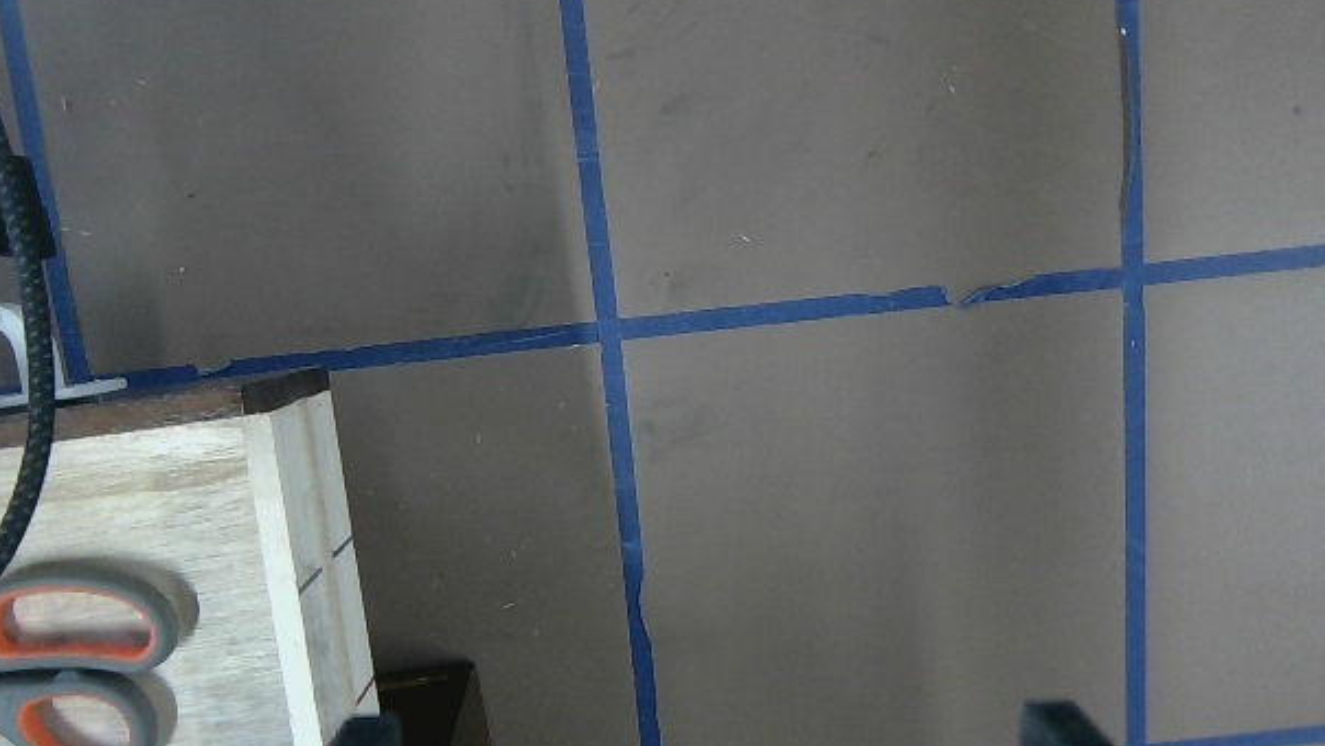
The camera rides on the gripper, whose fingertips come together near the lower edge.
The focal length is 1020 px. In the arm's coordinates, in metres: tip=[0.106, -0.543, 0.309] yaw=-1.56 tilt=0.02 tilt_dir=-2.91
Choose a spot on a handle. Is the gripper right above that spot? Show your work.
Handle: at (36, 711)
Spot straight below the gripper: (656, 402)
Gap right in the picture ≈ -0.225 m
Gap up in the picture ≈ -0.086 m
Picture right, in the arm's axes = (cos(yaw), sin(yaw)) = (cos(-1.56), sin(-1.56)) = (0.011, -1.000)
Picture up, in the arm's axes = (-sin(yaw), cos(yaw)) = (1.000, 0.011)
Move = gap right × picture right + gap up × picture up = -0.225 × (0.011, -1.000) + (-0.086) × (1.000, 0.011) = (-0.088, 0.224) m
Goal = tip + move = (0.106, -0.543) + (-0.088, 0.224) = (0.018, -0.319) m
Length of the move = √((-0.088)² + 0.224²) = 0.241 m
Lined up (within 0.02 m)? 0.241 ≥ 0.02, so no
